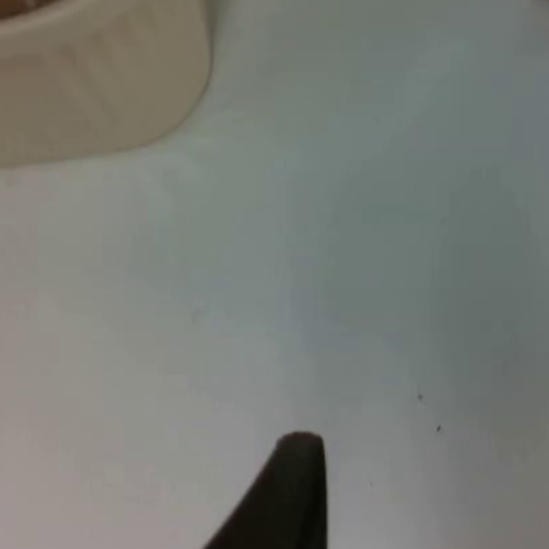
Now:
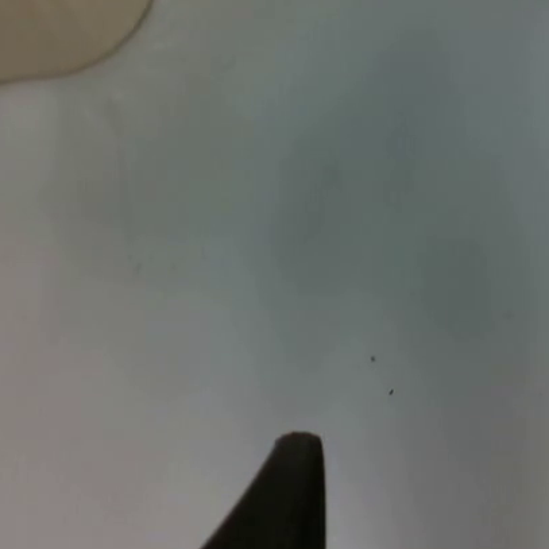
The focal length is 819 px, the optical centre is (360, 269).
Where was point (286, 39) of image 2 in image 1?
[333, 108]
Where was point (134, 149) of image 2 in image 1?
[195, 216]
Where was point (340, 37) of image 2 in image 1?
[383, 103]
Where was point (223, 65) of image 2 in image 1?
[275, 135]
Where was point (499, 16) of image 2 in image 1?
[534, 77]
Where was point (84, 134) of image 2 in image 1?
[149, 204]
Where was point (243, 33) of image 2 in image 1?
[293, 104]
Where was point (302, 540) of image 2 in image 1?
on the gripper
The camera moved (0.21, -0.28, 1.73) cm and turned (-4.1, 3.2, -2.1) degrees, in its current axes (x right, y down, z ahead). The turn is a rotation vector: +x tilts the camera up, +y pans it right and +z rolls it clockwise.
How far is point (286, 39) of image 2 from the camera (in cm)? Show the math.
Match in image 1: (333, 108)
Lens distortion: small
With the camera's turn undone = (333, 108) rotated by (4.1, -3.2, 2.1) degrees = (293, 44)
Disparity in x = 293 - 286 = 7 px, too small to triangulate
Depth by eye ~ 40.2 cm
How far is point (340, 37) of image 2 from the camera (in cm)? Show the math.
Match in image 1: (383, 103)
Lens distortion: small
With the camera's turn undone = (383, 103) rotated by (4.1, -3.2, 2.1) degrees = (344, 41)
Disparity in x = 344 - 340 = 4 px, too small to triangulate
Depth by eye ~ 40.3 cm
